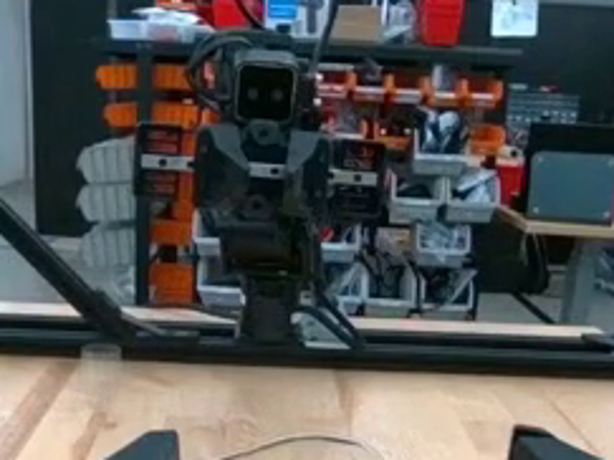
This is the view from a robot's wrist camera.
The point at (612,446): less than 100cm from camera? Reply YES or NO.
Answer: YES
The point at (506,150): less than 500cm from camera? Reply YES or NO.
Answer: YES
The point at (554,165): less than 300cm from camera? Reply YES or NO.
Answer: YES
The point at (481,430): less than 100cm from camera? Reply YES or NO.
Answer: YES
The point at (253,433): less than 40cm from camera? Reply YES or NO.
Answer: NO
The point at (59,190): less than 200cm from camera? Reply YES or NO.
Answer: NO
